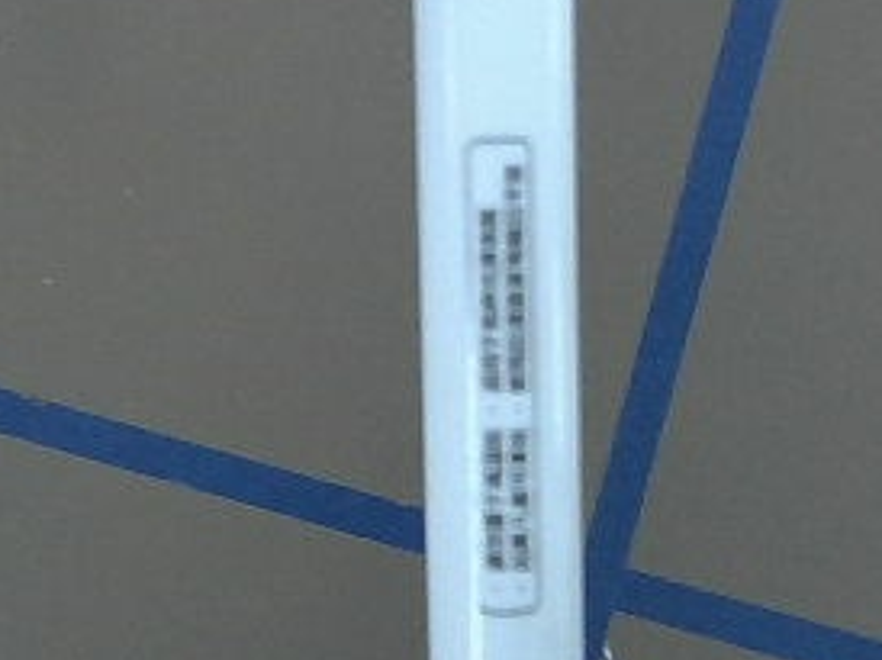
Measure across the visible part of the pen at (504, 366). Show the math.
Real span ≈ 1.3 cm
Endpoints: (422, 368), (577, 366)
Span in pixels = √((577 - 422)² + (368 - 366)²) = 155 px
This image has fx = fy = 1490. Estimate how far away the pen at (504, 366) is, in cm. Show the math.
Depth = focal length · real span / span in pixels = 1490 · 1.3 / 155 = 12.5 cm
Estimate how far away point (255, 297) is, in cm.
34.2
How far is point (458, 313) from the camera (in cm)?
12.8
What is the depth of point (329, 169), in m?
0.342
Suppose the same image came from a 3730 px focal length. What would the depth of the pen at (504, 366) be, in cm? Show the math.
Depth = focal length · real span / span in pixels = 3730 · 1.3 / 155 = 31.3 cm
